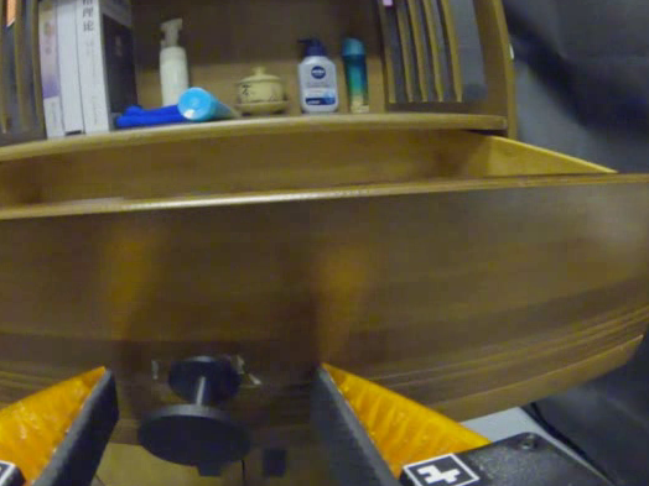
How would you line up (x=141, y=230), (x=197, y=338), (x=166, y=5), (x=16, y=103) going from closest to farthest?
(x=141, y=230) → (x=197, y=338) → (x=16, y=103) → (x=166, y=5)

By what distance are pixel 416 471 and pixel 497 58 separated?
37.2 centimetres

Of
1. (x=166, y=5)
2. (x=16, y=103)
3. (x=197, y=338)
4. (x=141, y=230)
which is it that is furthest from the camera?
(x=166, y=5)

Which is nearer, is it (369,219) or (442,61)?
(369,219)

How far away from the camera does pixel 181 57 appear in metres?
0.525

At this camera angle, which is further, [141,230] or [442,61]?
[442,61]

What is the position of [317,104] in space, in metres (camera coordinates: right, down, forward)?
(-0.002, -0.247, 0.594)

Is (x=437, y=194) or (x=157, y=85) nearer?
(x=437, y=194)

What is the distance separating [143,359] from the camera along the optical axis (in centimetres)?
13.8

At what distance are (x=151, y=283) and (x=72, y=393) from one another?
0.054 meters

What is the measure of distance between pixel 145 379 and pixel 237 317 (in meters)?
0.053

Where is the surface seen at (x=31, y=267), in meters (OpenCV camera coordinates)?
(-0.103, 0.012, 0.115)

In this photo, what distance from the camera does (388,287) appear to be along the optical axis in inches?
5.66

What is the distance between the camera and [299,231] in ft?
0.421

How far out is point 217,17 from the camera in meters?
0.539

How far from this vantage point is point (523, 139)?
82.6 cm

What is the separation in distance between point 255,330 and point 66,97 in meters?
0.493

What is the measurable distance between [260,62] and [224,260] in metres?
0.573

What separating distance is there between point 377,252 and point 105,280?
0.094 meters

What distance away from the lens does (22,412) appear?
3.34 inches

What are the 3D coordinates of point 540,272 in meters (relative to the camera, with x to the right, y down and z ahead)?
(0.098, 0.016, 0.157)

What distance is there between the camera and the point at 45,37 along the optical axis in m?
0.373

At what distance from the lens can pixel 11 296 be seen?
4.62 inches
